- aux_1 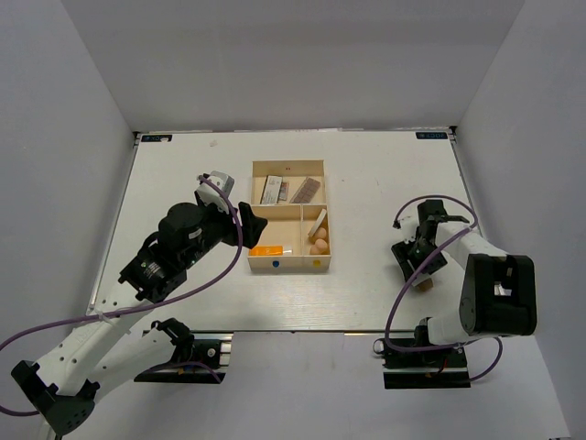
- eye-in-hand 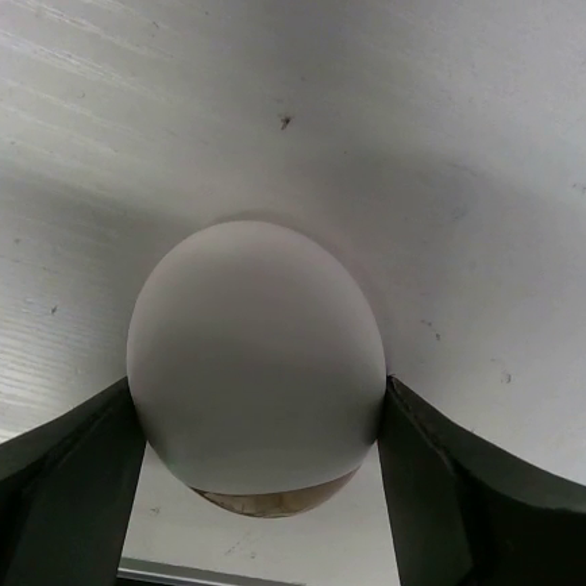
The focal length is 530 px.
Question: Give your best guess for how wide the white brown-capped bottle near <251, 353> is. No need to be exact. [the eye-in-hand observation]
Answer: It measures about 6 cm.

